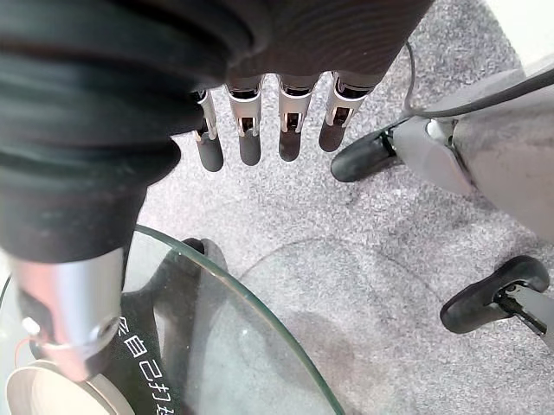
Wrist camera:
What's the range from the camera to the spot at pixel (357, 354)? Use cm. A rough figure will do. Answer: 65 cm
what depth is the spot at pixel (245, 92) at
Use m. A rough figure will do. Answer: 0.14 m
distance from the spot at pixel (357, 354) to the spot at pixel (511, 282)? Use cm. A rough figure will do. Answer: 34 cm
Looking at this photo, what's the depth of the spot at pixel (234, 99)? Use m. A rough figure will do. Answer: 0.14 m
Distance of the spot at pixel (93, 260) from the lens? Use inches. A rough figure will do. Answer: 3 in
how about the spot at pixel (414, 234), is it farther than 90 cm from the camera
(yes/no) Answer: no
